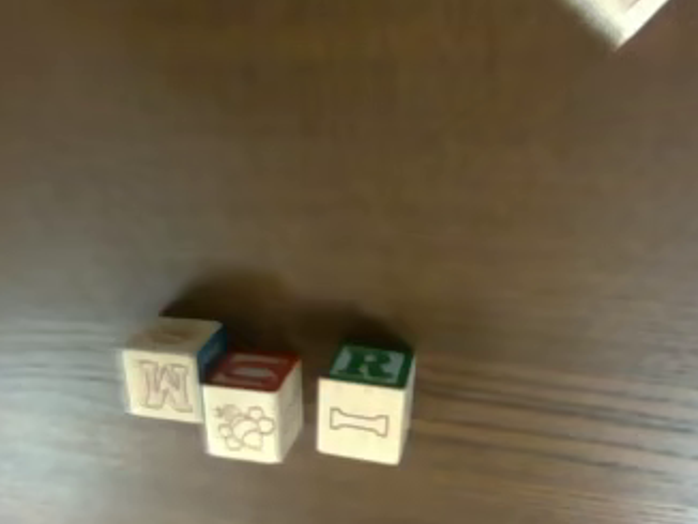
### Reading the scene left to right like a line of text, which comes first, the red-sided block at [245, 371] or the cube at [369, 381]?
The red-sided block

### If this photo were mirrored horizontally, which would appear on the left, the cube at [369, 381] or the red-sided block at [245, 371]?
The cube

